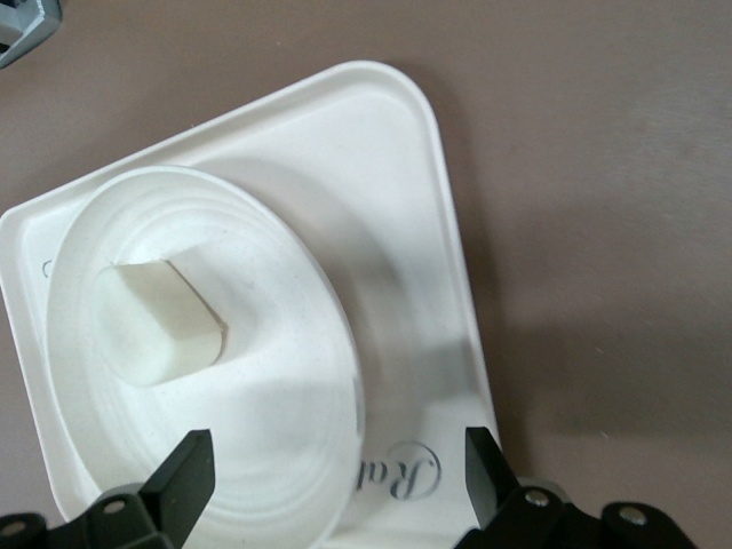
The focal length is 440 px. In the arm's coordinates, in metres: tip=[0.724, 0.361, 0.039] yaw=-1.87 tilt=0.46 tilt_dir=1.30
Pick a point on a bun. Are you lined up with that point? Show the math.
Bun: at (160, 321)
Where the gripper would land: (379, 401)
Offset right in the picture ~ -0.096 m
Offset up in the picture ~ 0.034 m
Picture right, in the arm's axes = (cos(yaw), sin(yaw)) = (cos(-1.87), sin(-1.87)) = (-0.295, -0.956)
Picture up, in the arm's axes = (-sin(yaw), cos(yaw)) = (0.956, -0.295)
Move = offset right * picture right + offset up * picture up = -0.096 * (-0.295, -0.956) + 0.034 * (0.956, -0.295) = (0.061, 0.082) m
Target = tip + move = (0.724, 0.361) + (0.061, 0.082) = (0.785, 0.443) m
Distance to move = sqrt(0.061**2 + 0.082**2) = 0.102 m
Lined up (within 0.02 m)? 0.102 >= 0.02, so no
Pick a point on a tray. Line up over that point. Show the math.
Tray: at (424, 206)
Where the gripper would land: (379, 401)
Offset right in the picture ~ 0.021 m
Offset up in the picture ~ 0.085 m
Picture right, in the arm's axes = (cos(yaw), sin(yaw)) = (cos(-1.87), sin(-1.87)) = (-0.295, -0.956)
Picture up, in the arm's axes = (-sin(yaw), cos(yaw)) = (0.956, -0.295)
Move = offset right * picture right + offset up * picture up = 0.021 * (-0.295, -0.956) + 0.085 * (0.956, -0.295) = (0.075, -0.045) m
Target = tip + move = (0.724, 0.361) + (0.075, -0.045) = (0.799, 0.316) m
Distance to move = sqrt(0.075**2 + (-0.045)**2) = 0.087 m
Lined up before the move (within 0.02 m)? 0.087 >= 0.02, so no
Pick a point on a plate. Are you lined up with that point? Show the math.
Plate: at (286, 275)
Where the gripper would land: (379, 401)
Offset right in the picture ~ -0.045 m
Offset up in the picture ~ 0.055 m
Picture right, in the arm's axes = (cos(yaw), sin(yaw)) = (cos(-1.87), sin(-1.87)) = (-0.295, -0.956)
Picture up, in the arm's axes = (-sin(yaw), cos(yaw)) = (0.956, -0.295)
Move = offset right * picture right + offset up * picture up = -0.045 * (-0.295, -0.956) + 0.055 * (0.956, -0.295) = (0.066, 0.027) m
Target = tip + move = (0.724, 0.361) + (0.066, 0.027) = (0.790, 0.388) m
Distance to move = sqrt(0.066**2 + 0.027**2) = 0.071 m
Lined up (within 0.02 m)? 0.071 >= 0.02, so no
